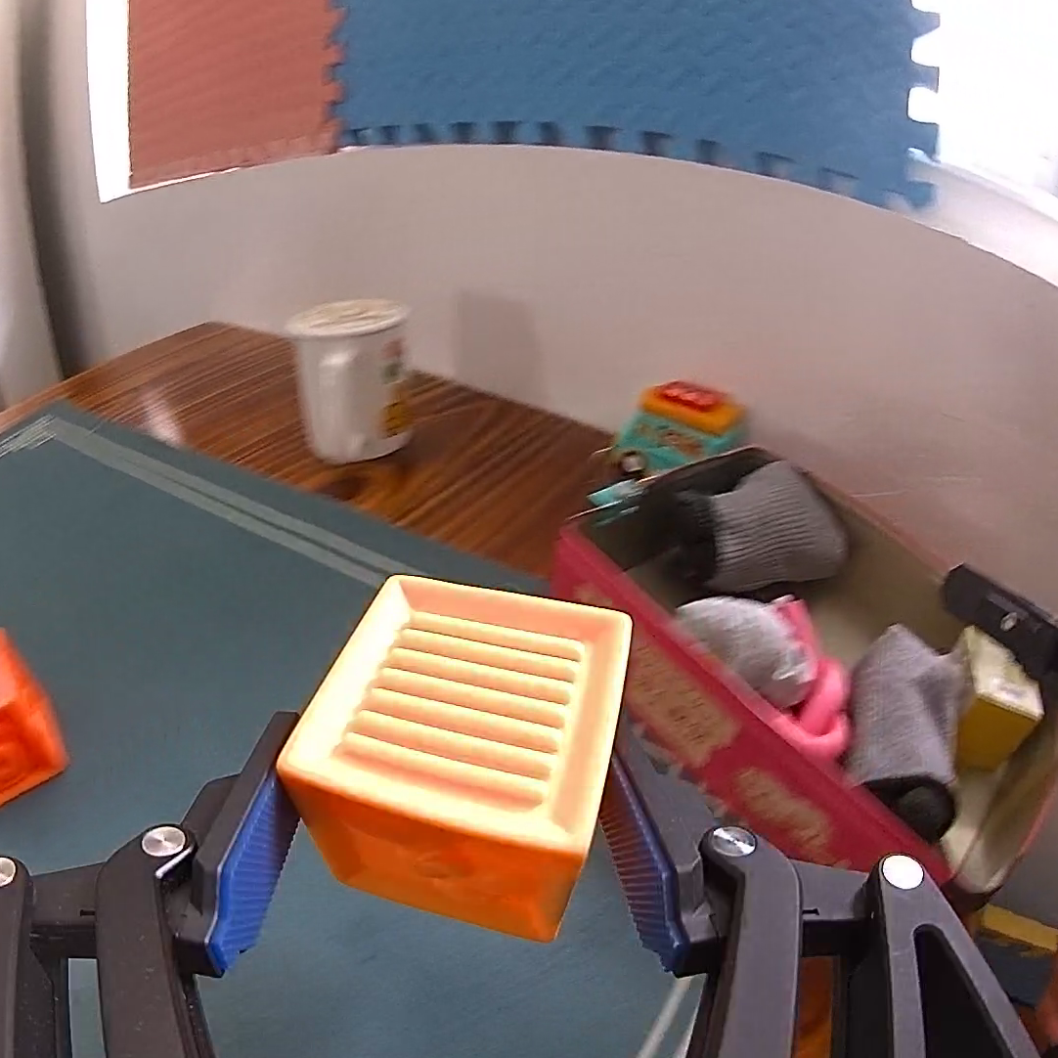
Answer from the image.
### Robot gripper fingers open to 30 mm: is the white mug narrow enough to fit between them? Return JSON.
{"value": false}

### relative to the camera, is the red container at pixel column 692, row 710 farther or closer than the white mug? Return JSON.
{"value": "closer"}

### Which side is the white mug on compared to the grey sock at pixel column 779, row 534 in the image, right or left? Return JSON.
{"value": "left"}

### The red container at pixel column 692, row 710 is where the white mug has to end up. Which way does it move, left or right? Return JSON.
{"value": "right"}

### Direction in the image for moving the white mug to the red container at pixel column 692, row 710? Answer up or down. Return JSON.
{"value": "down"}

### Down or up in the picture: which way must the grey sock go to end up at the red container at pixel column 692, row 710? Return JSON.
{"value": "down"}

